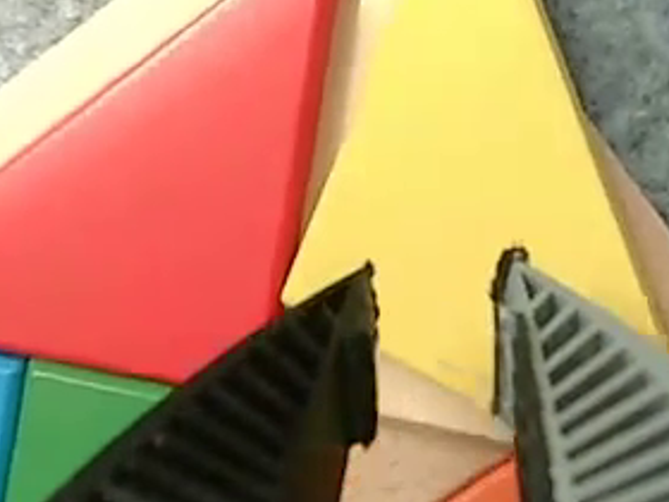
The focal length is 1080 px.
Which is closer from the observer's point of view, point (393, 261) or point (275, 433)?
point (275, 433)

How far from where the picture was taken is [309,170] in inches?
6.13

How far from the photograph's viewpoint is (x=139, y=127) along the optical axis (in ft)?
0.519

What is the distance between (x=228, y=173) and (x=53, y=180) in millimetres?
26

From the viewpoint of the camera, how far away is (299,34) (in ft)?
0.501

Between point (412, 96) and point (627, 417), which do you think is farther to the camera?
point (412, 96)

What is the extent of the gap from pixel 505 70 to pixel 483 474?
5.7 cm

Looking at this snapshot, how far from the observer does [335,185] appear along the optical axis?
0.152 meters

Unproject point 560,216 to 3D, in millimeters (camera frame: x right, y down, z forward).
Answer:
(30, -5, 143)

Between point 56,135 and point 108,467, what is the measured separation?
73 mm

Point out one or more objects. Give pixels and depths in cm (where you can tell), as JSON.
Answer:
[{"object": "square wooden tray", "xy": [68, 82], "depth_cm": 16.0}, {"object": "large yellow triangle", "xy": [462, 132], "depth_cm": 14.5}, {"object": "green triangle", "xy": [82, 438]}, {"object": "large red triangle", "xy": [139, 192], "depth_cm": 15.9}]

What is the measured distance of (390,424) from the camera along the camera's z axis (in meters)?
0.157

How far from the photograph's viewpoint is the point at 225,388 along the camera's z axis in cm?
10.9

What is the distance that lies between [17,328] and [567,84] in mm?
87

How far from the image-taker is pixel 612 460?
0.094 m

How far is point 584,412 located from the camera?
0.101 meters

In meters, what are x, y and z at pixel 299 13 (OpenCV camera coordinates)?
(-0.005, -0.034, 0.153)

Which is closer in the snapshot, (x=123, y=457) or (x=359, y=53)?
(x=123, y=457)
